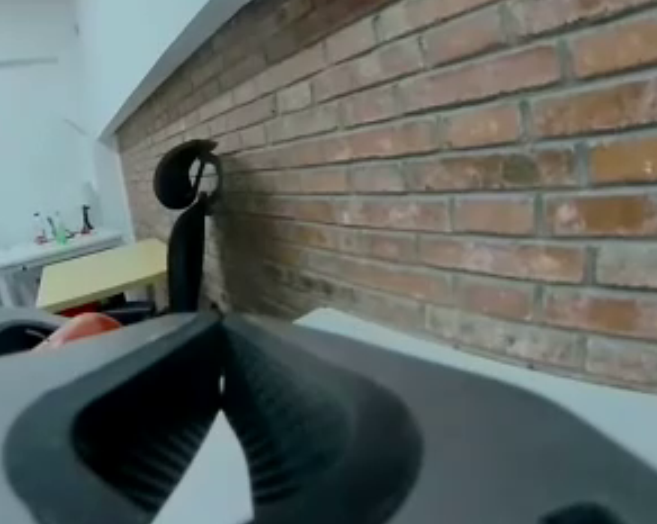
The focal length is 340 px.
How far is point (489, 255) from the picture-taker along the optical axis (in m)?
0.471

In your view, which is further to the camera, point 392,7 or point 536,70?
point 392,7

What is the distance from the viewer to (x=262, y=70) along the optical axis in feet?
2.123

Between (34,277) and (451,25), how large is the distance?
83.44 inches

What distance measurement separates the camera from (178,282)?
0.650 m

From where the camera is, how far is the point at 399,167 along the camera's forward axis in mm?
517

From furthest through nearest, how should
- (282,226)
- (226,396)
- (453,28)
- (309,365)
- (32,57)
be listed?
(32,57) > (282,226) > (453,28) > (226,396) > (309,365)

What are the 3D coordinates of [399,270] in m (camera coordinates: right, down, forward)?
(0.117, 0.017, 0.591)

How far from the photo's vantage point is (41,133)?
1.610 meters

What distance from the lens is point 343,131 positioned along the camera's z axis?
565 millimetres

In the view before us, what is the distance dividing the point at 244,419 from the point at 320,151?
574mm

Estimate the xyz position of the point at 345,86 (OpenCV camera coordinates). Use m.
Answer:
(0.039, -0.286, 0.523)

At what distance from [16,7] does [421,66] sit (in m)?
2.788

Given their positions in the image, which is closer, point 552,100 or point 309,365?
point 309,365

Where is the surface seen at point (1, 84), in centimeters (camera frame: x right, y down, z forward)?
(-211.4, -102.4, 134.3)

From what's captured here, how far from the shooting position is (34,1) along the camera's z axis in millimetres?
1325

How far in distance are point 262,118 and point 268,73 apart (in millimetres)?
107

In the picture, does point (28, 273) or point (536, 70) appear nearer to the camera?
point (536, 70)

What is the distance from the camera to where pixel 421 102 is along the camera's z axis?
0.447 meters

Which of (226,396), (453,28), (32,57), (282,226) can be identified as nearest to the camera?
(226,396)

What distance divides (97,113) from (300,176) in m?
1.617

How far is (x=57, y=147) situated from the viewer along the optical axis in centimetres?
170.1

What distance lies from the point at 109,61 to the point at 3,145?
1177 millimetres
